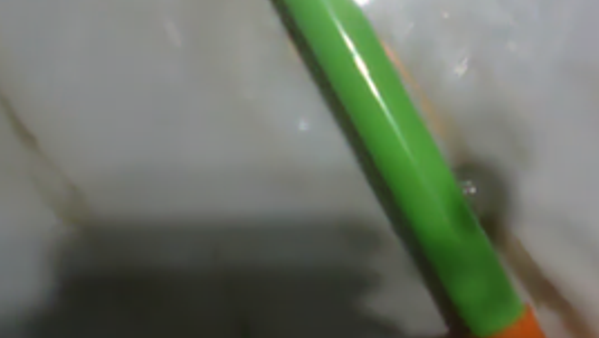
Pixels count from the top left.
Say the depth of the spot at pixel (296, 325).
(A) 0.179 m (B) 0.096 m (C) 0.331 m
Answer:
(C) 0.331 m
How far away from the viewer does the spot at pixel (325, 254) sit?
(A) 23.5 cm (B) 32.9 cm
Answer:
(B) 32.9 cm
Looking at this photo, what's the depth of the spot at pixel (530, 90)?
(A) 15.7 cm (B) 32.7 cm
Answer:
(B) 32.7 cm
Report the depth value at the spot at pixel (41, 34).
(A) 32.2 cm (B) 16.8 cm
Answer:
(A) 32.2 cm
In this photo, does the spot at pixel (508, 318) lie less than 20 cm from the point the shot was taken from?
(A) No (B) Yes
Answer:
(A) No
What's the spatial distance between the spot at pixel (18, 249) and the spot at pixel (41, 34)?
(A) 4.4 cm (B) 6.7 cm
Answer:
(B) 6.7 cm
